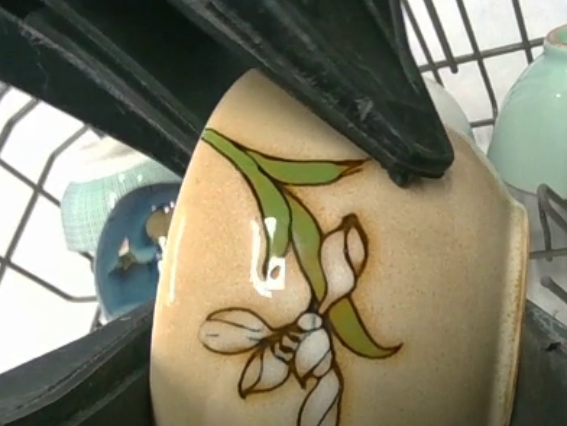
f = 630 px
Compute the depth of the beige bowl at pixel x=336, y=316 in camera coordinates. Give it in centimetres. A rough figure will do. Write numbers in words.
Eleven centimetres.

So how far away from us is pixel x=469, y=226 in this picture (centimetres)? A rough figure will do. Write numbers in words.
Twelve centimetres.

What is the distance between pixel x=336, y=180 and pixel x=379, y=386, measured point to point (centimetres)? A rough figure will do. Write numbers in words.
Four centimetres.

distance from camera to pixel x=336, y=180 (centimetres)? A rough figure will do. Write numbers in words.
Eleven centimetres.

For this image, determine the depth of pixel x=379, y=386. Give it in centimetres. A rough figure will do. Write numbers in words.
Eleven centimetres.

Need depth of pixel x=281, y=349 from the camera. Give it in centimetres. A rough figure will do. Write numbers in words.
Eleven centimetres.

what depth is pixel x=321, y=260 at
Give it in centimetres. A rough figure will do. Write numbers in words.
Eleven centimetres.

